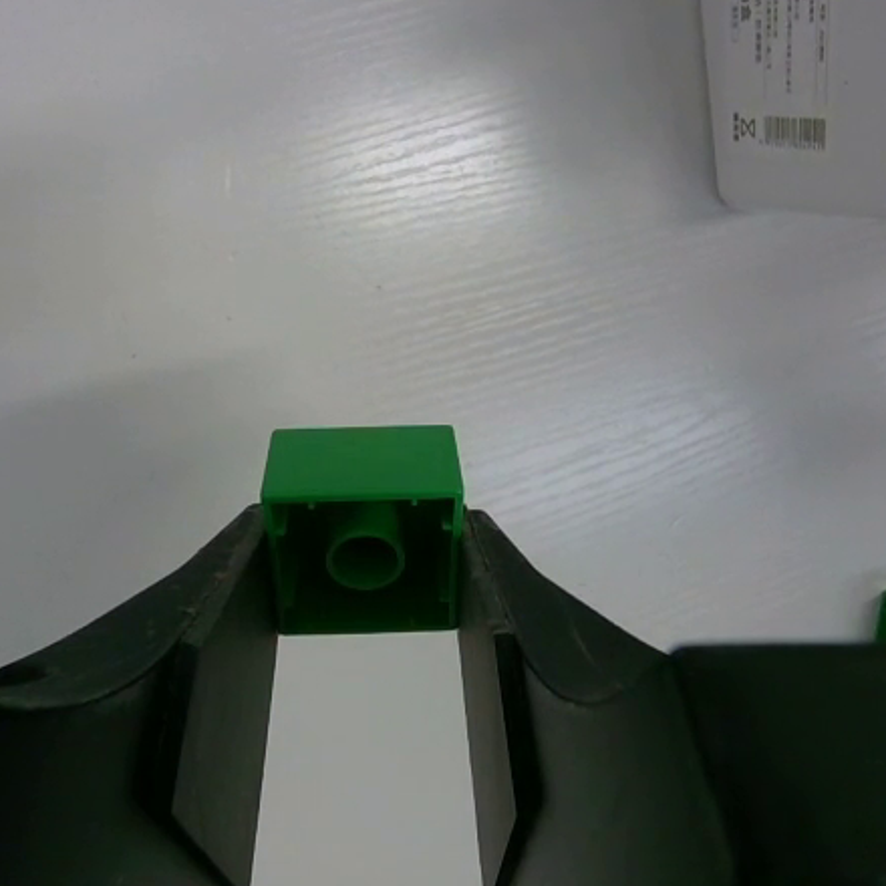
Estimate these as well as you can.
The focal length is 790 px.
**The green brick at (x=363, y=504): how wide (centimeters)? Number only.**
3.1

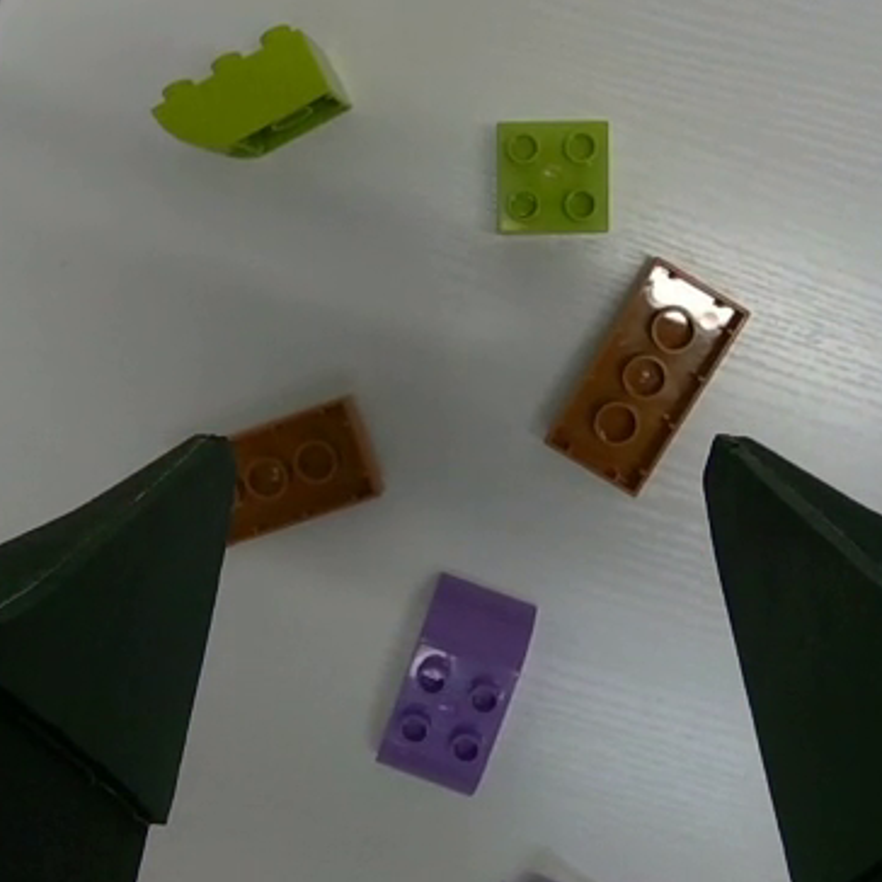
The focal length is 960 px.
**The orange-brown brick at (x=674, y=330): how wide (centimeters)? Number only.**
3.0

